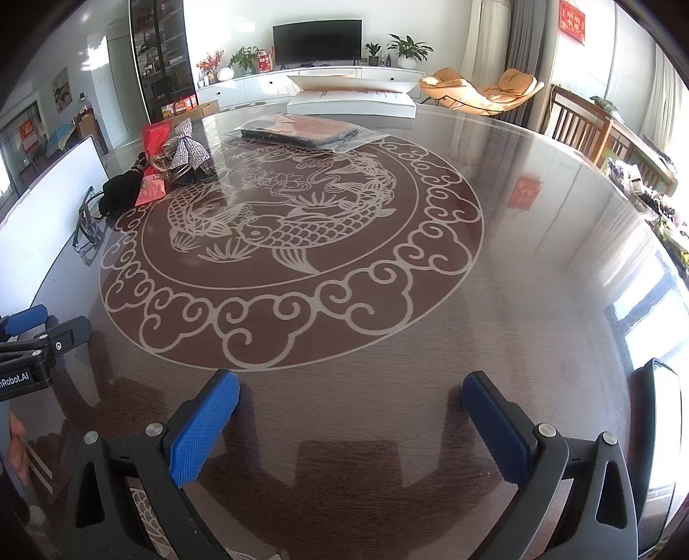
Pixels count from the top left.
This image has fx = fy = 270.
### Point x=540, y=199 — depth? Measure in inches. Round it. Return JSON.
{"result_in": 9}

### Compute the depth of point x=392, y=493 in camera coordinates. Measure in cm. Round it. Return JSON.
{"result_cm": 9}

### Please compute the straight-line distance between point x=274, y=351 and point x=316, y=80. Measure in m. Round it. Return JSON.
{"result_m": 0.46}

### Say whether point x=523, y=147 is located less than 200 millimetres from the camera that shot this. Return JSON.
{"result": false}

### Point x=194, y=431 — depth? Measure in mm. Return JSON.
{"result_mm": 66}

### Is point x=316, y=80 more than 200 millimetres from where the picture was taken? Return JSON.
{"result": true}

